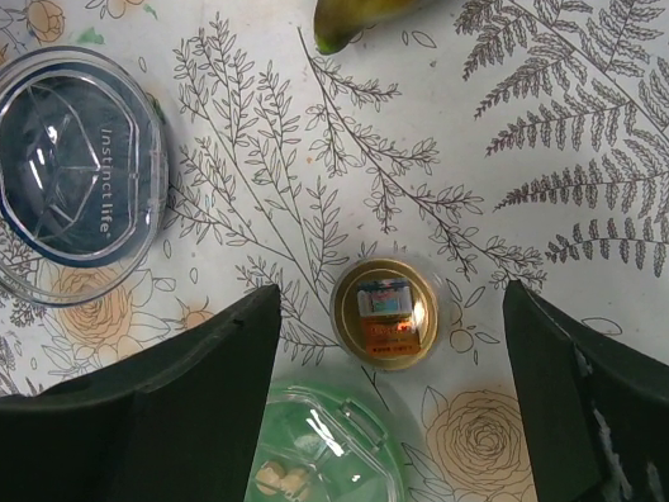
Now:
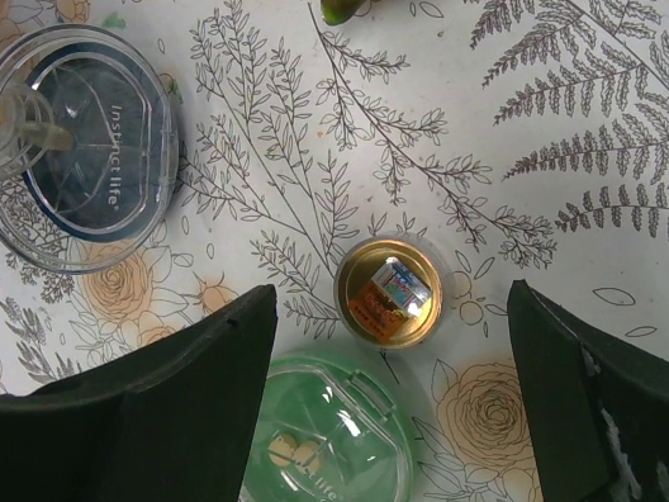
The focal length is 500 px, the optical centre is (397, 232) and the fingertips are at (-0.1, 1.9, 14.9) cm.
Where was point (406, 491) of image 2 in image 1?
out of view
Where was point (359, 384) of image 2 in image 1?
[349, 413]
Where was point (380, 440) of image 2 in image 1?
[370, 468]
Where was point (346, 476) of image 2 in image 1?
[333, 500]
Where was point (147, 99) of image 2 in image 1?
[135, 121]
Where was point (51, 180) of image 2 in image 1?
[29, 204]
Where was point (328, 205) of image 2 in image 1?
[317, 232]
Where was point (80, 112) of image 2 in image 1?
[60, 132]
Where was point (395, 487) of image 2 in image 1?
out of view
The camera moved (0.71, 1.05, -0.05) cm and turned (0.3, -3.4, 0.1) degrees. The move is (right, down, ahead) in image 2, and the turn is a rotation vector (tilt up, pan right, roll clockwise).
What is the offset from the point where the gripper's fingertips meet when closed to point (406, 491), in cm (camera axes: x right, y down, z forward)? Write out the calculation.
In image 1: out of view, so can't triangulate
Estimated depth ≈ 16.4 cm
Right of the camera = (x - centre x) * depth / focal length = (406 - 397) * 16.4 / 500 = 0.3 cm
Down from the camera = (y - centre y) * depth / focal length = (491 - 232) * 16.4 / 500 = 8.5 cm
Offset = (right, down, depth) - fingertips = (0.3, 8.5, 16.4) - (-0.1, 1.9, 14.9) = (0.4, 6.6, 1.5) cm
Would closing now pinch that exact spot? no
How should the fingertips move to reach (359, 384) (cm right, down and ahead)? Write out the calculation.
In image 1: (349, 413)
Lens distortion: small
With the camera's turn undone = (349, 413) rotated by (-0.3, 3.4, -0.1) degrees = (379, 415)
Disparity in y = 415 - 384 = 31 px
Pixels from centre = 415 - 232 = 183 px
Depth = (focal length * move down - pixels from centre * move ahead) / disparity = (500 * 1.05 - 183 * (-0.05)) / 31 = (525 - (-9.15)) / 31 = 534.15 / 31 = 17.2 cm
Right of the camera = (x - centre x) * depth / focal length = (359 - 397) * 17.2 / 500 = -1.3 cm
Down from the camera = (y - centre y) * depth / focal length = (384 - 232) * 17.2 / 500 = 5.2 cm
Offset = (right, down, depth) - fingertips = (-1.3, 5.2, 17.2) - (-0.1, 1.9, 14.9) = (-1.2, 3.3, 2.3) cm
Would closing now pinch that exact spot? no
